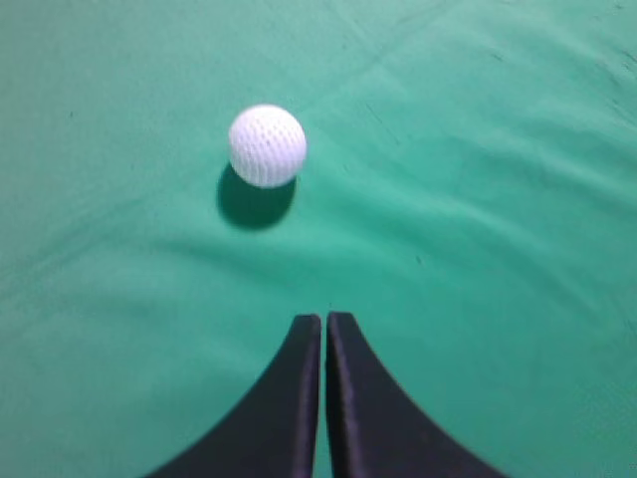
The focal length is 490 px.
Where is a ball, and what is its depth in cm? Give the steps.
Location: (267, 145)
Edge pixels: (267, 104), (267, 188)
Apparent span = 188 - 104 = 84 px
Real span ~ 4.1 cm
Depth = focal length * real span / apparent span = 490 * 4.1 / 84 = 23.9 cm
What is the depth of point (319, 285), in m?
0.26
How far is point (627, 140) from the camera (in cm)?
28.6
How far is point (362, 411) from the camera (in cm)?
7.7
